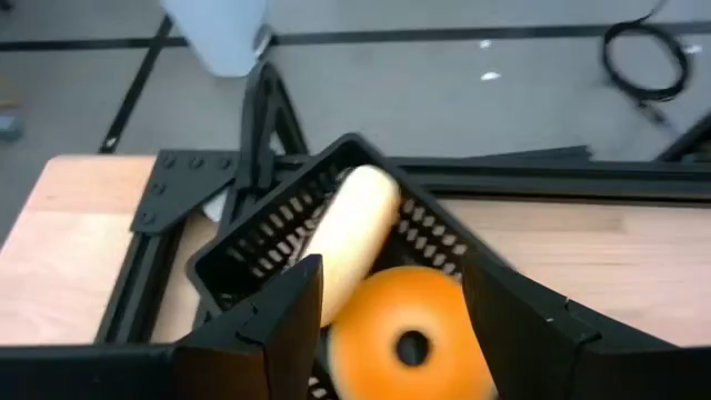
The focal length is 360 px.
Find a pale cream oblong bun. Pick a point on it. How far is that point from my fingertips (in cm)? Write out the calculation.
Where the fingertips would meet: at (391, 267), depth ≈ 11.0 cm
Pale cream oblong bun: at (347, 240), depth ≈ 16.7 cm
Forward = object depth − fingertip depth = 16.7 − 11.0 = 5.7 cm
Right of the fingertips ≈ -1.5 cm
Down from the fingertips ≈ -0.2 cm
Total distance = √(forward² + right² + down²) = √(5.7² + (-1.5)² + (-0.2)²) = 5.9 cm
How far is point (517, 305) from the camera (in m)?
0.08
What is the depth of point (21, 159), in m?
1.47
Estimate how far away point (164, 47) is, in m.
1.67
